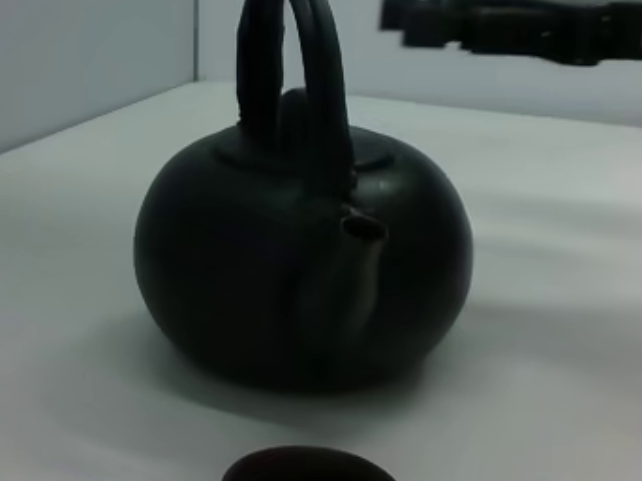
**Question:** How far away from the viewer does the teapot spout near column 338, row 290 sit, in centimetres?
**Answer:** 37.7 cm from the camera.

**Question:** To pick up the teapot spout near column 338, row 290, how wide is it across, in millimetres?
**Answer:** Around 25 mm across.

